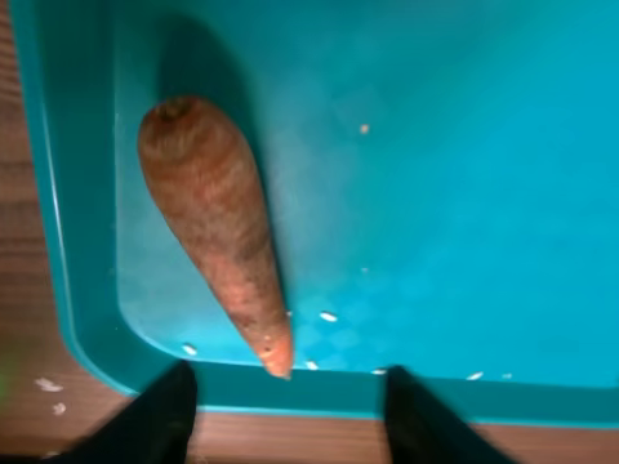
<question>Let me know the depth of the spot at pixel column 503, row 228. (in meters)</question>
<answer>0.149 metres</answer>
<question>Range to the spot at pixel column 301, row 199? (in meters)</question>
<answer>0.133 metres</answer>
<question>In this picture, how far from the camera is the spot at pixel column 495, row 244? (in meters)</question>
<answer>0.153 metres</answer>
<question>Need depth of the spot at pixel column 546, row 145 from the camera. (in meters)</question>
<answer>0.130 metres</answer>
